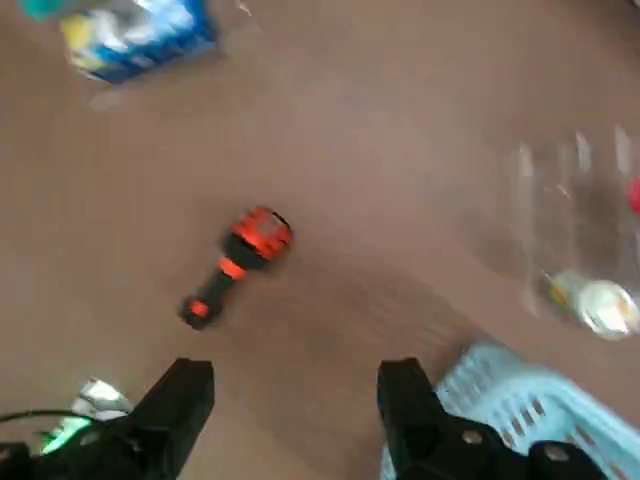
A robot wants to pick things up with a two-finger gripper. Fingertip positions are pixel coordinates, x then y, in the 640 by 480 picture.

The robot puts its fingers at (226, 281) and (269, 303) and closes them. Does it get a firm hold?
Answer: No

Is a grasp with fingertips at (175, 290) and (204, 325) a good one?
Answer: No

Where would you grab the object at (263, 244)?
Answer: [[216, 261], [246, 282]]

